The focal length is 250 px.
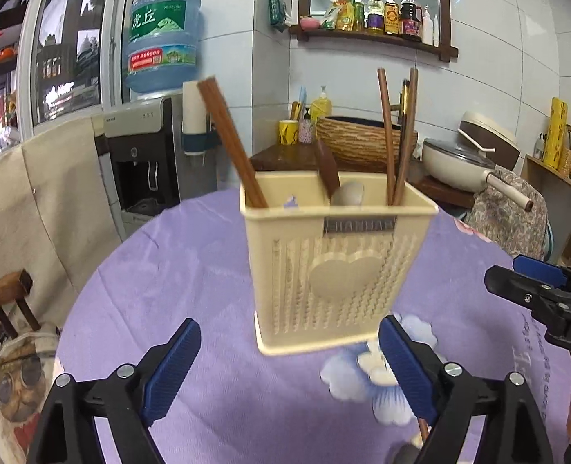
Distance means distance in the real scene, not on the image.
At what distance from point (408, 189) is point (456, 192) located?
662 mm

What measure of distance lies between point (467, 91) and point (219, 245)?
4.084 ft

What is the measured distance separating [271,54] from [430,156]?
0.72 m

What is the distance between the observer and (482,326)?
0.23 metres

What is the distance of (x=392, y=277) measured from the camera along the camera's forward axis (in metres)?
0.19

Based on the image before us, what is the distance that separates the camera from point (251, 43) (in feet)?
2.23

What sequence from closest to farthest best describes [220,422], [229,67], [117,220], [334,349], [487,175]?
[220,422], [334,349], [487,175], [229,67], [117,220]

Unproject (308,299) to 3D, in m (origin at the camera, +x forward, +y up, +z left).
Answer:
(0.186, -0.052, -0.017)

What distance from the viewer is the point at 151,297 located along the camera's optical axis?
0.27 meters

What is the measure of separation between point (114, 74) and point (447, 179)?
4.177 ft

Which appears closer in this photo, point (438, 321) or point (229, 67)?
point (438, 321)

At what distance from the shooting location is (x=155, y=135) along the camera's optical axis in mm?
643

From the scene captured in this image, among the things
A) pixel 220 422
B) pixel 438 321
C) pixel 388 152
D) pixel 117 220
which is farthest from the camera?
pixel 117 220

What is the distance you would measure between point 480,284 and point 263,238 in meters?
0.35

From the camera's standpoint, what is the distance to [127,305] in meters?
0.26

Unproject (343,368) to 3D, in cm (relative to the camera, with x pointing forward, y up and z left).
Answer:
(20.9, -12.9, -5.5)

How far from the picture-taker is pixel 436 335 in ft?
0.76

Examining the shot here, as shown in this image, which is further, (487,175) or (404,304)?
(487,175)

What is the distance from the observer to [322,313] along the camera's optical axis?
0.661 ft

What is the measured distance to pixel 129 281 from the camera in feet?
0.96

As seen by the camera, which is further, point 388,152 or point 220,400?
point 388,152

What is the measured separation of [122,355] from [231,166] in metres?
0.84

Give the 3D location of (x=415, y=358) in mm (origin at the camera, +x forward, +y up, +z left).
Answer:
(73, -44, -46)
